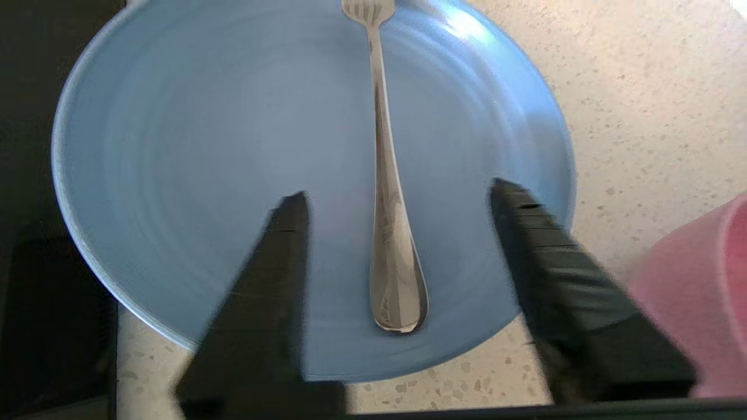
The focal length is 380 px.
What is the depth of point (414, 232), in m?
0.16
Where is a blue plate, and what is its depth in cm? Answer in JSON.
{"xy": [213, 120], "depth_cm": 16.5}
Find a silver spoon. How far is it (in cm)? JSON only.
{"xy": [398, 283], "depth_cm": 14.4}
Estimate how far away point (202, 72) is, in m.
0.17
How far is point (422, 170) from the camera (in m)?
0.17
